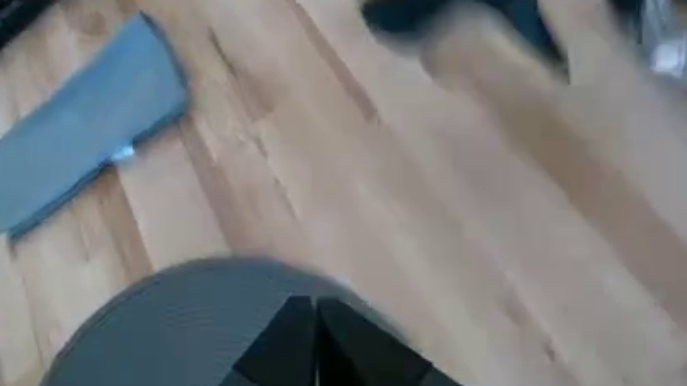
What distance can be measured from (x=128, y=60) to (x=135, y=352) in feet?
0.944

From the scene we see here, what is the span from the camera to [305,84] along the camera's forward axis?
45.6 cm

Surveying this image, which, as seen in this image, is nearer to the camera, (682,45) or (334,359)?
(334,359)

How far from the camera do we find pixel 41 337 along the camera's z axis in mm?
449

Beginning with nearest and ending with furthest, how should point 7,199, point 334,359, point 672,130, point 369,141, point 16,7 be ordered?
point 334,359 < point 672,130 < point 369,141 < point 7,199 < point 16,7

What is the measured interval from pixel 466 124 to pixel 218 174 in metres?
0.196

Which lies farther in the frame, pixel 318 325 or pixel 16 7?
pixel 16 7

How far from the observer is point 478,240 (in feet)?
1.192

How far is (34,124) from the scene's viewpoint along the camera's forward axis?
55.3cm

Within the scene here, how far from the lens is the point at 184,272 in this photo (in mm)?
423

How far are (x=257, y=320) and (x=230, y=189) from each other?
0.113 m

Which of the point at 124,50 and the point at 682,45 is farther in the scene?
the point at 124,50

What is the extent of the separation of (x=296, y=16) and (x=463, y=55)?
15.3cm

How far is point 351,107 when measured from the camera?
1.418ft

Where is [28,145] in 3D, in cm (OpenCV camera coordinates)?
(-33.3, -5.2, 54.5)

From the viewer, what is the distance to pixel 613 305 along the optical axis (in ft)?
1.069

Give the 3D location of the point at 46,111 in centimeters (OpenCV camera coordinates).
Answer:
(-31.5, -8.8, 55.2)

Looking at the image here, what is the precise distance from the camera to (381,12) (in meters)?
0.271

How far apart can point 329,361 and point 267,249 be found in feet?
1.075

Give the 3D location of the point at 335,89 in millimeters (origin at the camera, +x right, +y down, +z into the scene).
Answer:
(-8, -81, 444)

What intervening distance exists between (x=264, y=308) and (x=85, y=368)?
6.61 inches

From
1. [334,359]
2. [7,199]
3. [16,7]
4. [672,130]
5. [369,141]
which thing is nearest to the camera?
[334,359]

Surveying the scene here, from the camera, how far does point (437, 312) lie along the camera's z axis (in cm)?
35.3
